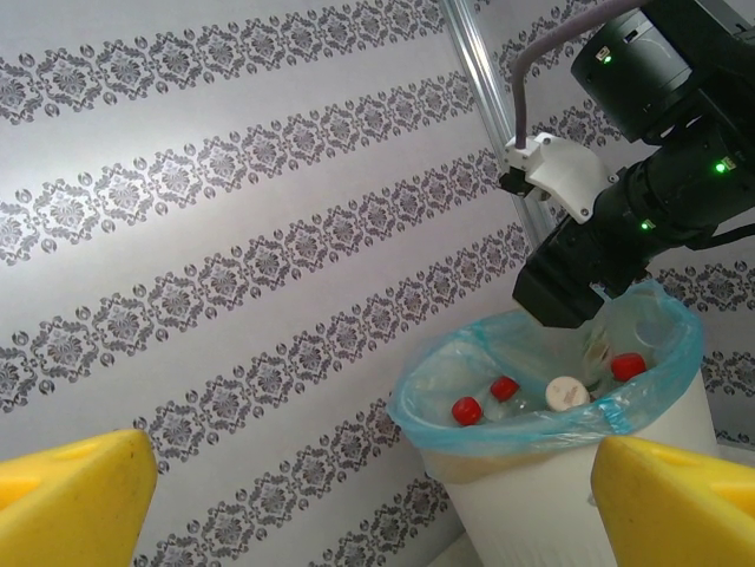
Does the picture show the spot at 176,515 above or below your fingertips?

Below.

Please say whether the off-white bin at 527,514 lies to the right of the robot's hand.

yes

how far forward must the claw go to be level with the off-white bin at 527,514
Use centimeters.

Approx. 16.2 cm.

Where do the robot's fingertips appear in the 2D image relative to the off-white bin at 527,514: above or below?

Above.

